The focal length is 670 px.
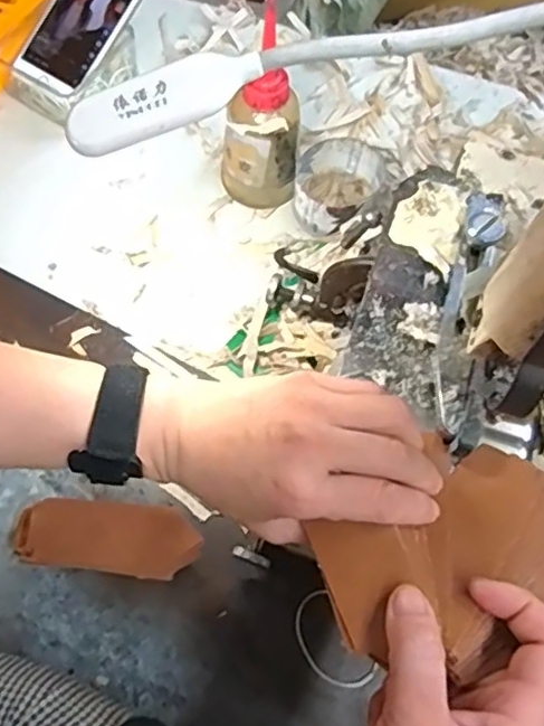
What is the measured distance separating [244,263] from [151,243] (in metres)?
0.081

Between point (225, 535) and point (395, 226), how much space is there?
0.235 metres

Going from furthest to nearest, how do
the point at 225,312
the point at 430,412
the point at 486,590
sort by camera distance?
the point at 225,312 > the point at 430,412 > the point at 486,590

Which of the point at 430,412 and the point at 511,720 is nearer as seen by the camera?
the point at 511,720

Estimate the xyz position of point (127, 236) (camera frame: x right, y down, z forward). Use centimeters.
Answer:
(-12.4, -10.9, 54.8)

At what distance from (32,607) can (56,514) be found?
2.84 inches

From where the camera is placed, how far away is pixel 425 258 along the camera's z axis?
1.304 feet

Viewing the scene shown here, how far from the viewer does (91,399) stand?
0.313 m

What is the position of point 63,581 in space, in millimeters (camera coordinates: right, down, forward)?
(-145, 147, 452)

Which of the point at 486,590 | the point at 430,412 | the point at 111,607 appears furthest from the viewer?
the point at 111,607

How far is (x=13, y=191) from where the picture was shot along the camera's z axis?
22.23 inches

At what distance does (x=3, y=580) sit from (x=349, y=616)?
0.265m

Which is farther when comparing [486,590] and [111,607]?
[111,607]

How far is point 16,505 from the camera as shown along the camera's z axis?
466 millimetres

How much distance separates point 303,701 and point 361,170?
0.393 metres

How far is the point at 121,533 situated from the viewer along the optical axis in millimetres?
433

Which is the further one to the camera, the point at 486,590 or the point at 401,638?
the point at 486,590

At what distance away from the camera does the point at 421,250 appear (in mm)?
399

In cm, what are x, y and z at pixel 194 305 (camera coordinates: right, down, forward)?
(-6.4, -4.8, 52.8)

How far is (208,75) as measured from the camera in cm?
26.0

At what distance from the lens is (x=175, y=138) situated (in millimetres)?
587

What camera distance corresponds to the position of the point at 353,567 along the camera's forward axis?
0.313 meters

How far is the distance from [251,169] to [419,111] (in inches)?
7.17
